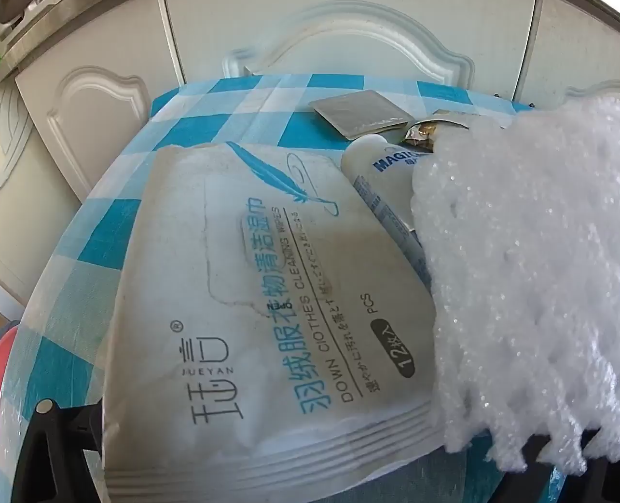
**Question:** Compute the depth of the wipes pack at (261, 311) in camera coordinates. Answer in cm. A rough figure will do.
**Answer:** approx. 9 centimeters

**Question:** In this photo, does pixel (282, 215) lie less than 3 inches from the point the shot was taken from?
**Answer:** no

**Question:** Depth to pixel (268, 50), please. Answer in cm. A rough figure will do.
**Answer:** approx. 27 centimeters

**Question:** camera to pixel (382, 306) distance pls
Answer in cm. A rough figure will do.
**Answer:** approx. 9 centimeters

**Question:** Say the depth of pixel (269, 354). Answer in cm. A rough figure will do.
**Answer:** approx. 8 centimeters

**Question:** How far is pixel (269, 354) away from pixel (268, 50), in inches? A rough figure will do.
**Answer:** approx. 13 inches

